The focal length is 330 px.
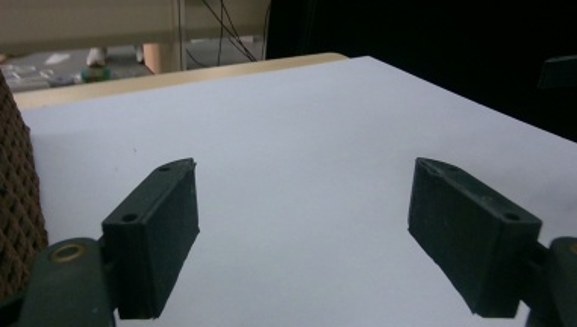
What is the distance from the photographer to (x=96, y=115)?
375 mm

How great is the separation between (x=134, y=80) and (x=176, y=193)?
484mm

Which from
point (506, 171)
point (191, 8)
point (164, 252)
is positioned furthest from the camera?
point (191, 8)

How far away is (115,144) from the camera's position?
33.5 centimetres

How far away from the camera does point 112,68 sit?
1.944 m

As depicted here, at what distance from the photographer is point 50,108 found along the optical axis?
1.223 ft

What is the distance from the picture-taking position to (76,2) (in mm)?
1307

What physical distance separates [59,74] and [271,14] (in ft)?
4.362

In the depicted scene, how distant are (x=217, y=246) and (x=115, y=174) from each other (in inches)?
4.99

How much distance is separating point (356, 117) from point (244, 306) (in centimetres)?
31.8

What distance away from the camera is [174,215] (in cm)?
7.9

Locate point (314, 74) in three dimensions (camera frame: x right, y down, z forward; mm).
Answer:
(45, -157, 577)

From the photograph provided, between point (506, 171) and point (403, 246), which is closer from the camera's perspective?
point (403, 246)

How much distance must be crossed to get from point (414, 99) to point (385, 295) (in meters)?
0.392

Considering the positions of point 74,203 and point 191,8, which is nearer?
point 74,203

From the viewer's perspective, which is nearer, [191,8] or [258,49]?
[191,8]

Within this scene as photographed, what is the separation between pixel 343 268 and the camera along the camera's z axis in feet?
0.821

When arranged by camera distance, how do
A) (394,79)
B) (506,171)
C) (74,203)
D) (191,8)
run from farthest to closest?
(191,8) → (394,79) → (506,171) → (74,203)

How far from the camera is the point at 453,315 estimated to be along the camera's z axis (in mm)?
232

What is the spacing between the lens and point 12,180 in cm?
19.8

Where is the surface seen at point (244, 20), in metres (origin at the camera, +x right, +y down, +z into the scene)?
(-0.242, -0.787, 1.769)

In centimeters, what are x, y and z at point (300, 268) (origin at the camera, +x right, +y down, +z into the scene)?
(0.9, 7.8, 24.4)

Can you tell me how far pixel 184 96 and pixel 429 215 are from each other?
1.353 feet
